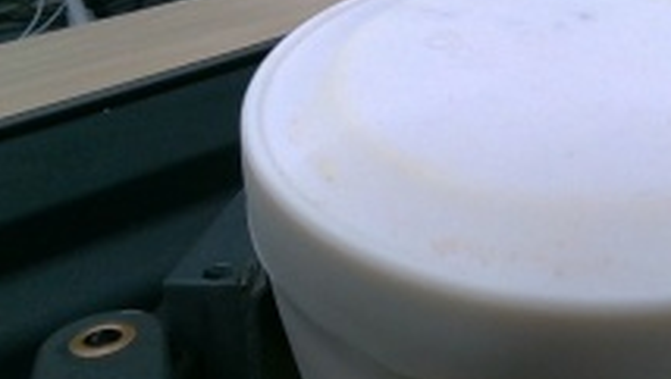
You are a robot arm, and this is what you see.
1. Give the depth of the spot at pixel (230, 17) relative to the camera. Use mm.
Somewhere near 408 mm.
2. Give the depth of the spot at pixel (83, 126) relative to the camera. Use mm.
Somewhere near 304 mm.
3. Give the depth of the spot at pixel (123, 217) relative to the camera. Use mm.
Somewhere near 253 mm.
4. Give the depth of the spot at pixel (39, 26) relative to the camera. Use mm.
Somewhere near 1946 mm.
5. Give the depth of the spot at pixel (174, 186) relative to the camera. Use mm.
Somewhere near 264 mm.
6. Give the depth of the spot at pixel (189, 292) relative to the camera. Use mm.
Somewhere near 75 mm.
7. Need depth of the spot at pixel (195, 86) from the camera. Use mm.
Somewhere near 323 mm.
